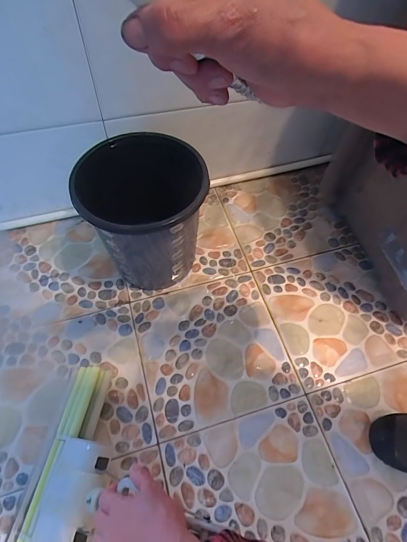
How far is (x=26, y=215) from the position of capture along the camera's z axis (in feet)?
2.749

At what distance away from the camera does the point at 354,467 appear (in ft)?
1.879

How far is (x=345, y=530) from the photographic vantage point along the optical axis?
21.02 inches

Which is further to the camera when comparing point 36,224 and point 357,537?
point 36,224

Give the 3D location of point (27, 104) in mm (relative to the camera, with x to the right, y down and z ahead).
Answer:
(-327, -308, 595)

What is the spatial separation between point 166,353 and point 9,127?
556 millimetres

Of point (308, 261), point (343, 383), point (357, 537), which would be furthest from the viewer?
point (308, 261)

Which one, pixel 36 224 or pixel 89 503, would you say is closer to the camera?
pixel 89 503

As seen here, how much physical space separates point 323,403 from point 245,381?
0.158 metres

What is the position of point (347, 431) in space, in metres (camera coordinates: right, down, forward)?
(0.272, 0.304, 0.606)

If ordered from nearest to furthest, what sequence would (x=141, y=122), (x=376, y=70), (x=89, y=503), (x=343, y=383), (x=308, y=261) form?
1. (x=376, y=70)
2. (x=89, y=503)
3. (x=343, y=383)
4. (x=141, y=122)
5. (x=308, y=261)

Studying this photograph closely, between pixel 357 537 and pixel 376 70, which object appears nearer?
pixel 376 70

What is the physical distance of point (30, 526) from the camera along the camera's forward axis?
475 millimetres

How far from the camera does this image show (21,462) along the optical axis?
578mm

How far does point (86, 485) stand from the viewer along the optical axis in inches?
18.20

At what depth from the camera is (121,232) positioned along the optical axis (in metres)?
0.523

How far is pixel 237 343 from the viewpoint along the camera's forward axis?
697 millimetres

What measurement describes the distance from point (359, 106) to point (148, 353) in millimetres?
588

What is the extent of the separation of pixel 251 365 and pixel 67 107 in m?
0.632

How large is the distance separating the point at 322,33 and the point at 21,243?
0.852m

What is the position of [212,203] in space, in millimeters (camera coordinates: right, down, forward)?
(25, -192, 905)

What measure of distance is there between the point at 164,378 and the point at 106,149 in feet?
1.546

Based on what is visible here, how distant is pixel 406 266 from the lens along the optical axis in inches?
24.37
